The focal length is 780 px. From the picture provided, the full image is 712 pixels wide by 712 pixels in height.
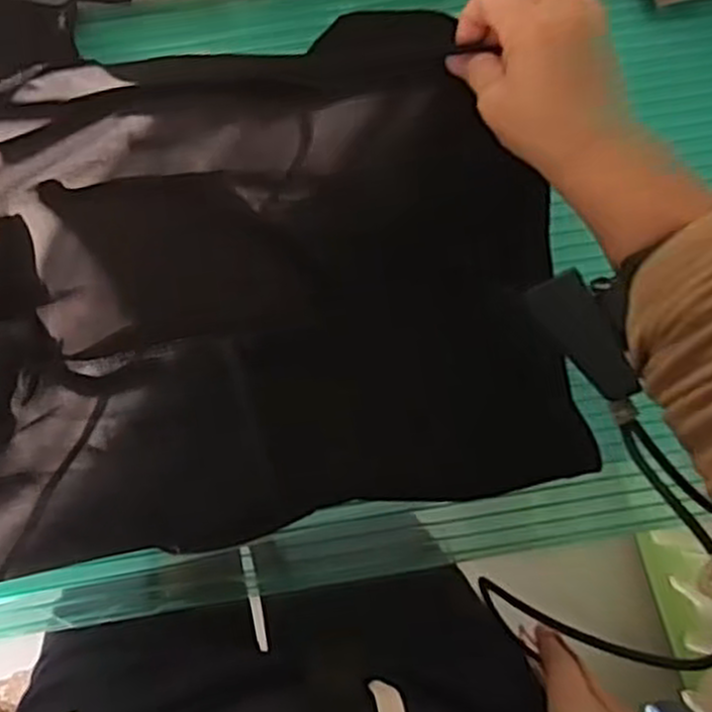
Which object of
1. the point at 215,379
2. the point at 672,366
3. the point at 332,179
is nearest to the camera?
the point at 672,366

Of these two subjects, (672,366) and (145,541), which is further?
(145,541)

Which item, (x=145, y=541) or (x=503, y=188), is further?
(x=503, y=188)

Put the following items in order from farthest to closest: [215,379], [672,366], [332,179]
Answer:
[332,179] > [215,379] > [672,366]

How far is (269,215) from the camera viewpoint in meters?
0.493

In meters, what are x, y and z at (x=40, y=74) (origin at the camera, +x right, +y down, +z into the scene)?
(-0.208, -0.187, 0.473)

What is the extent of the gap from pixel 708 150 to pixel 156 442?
575mm

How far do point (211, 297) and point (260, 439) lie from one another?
0.299 ft

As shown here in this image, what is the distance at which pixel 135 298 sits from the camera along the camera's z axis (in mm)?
457

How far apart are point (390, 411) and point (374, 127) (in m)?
0.178

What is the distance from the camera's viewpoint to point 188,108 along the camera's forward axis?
0.490 meters

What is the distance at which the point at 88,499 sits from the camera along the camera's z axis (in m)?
0.447

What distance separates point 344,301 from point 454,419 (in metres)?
0.101

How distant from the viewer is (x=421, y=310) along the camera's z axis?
1.684ft

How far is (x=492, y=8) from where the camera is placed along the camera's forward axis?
443mm

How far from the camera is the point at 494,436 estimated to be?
52.4cm

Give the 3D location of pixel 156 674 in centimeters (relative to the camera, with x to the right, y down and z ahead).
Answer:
(-13.9, 21.5, 52.2)

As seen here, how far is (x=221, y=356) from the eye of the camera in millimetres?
452

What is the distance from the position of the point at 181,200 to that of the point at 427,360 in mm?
187

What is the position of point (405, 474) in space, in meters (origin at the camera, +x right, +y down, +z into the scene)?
(0.024, 0.071, 0.503)

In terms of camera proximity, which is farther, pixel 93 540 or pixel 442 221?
pixel 442 221

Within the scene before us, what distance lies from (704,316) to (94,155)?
0.348 metres

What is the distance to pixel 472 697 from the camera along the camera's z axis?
52.0cm
